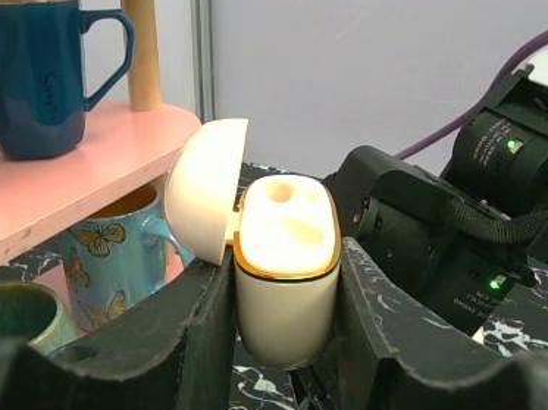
Tell me the distance between the camera and the dark blue mug @ (x=19, y=47). Answer: Around 371 mm
Tell me the distance between the camera and the teal mug @ (x=115, y=250). Answer: Around 454 mm
Tell me the distance between the camera and the cream charging case. Answer: Around 117 mm
Tell me the distance between the camera and the lid @ (x=203, y=181). Answer: Around 110 mm
What is the longest measurement of the lid @ (x=203, y=181)? Answer: Around 29 mm
